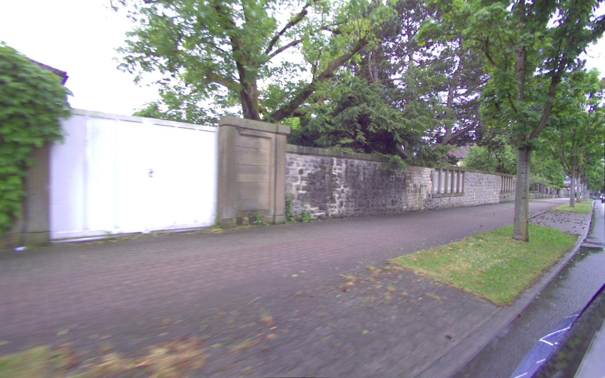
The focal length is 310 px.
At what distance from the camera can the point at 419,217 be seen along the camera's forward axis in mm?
11116

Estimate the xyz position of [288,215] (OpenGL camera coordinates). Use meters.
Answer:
(-0.27, -0.79, -8.43)

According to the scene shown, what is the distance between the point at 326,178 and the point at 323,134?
3.19 m

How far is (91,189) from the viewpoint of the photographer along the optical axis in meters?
5.61

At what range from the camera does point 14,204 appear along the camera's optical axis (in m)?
4.67

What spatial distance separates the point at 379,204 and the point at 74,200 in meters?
9.13

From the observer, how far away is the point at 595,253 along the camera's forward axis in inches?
295

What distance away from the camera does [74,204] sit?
17.9 ft

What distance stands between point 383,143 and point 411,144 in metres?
1.48

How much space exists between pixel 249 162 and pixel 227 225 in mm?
1545

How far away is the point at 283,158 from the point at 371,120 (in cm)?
571

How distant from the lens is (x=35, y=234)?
4.84 meters

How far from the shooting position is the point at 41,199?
4.94 m

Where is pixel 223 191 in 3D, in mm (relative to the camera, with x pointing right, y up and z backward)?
(-1670, -120, -6981)

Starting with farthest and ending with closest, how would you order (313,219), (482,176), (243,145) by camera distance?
1. (482,176)
2. (313,219)
3. (243,145)

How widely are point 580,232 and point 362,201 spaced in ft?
24.4

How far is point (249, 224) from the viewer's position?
24.4 feet

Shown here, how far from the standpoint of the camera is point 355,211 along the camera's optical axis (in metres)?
10.5

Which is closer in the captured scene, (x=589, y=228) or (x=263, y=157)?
(x=263, y=157)

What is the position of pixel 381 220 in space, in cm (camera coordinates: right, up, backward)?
(259, -106, -980)

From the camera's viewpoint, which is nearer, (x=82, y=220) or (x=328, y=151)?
(x=82, y=220)

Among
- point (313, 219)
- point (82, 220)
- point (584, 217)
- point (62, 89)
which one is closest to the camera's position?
point (62, 89)

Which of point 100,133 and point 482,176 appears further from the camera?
point 482,176
